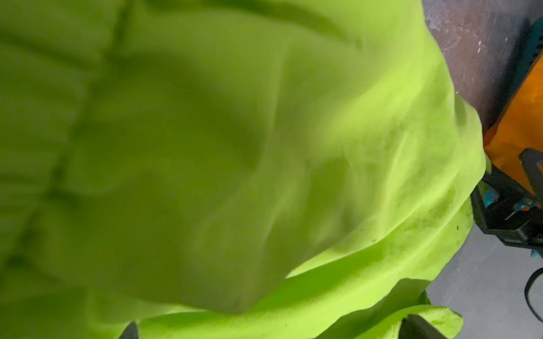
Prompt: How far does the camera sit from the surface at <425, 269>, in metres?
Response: About 0.240 metres.

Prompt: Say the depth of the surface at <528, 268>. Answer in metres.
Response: Somewhere near 0.608 metres.

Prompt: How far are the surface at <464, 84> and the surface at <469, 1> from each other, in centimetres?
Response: That's roughly 7.5 centimetres.

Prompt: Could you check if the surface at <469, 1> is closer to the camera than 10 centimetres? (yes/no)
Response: No.

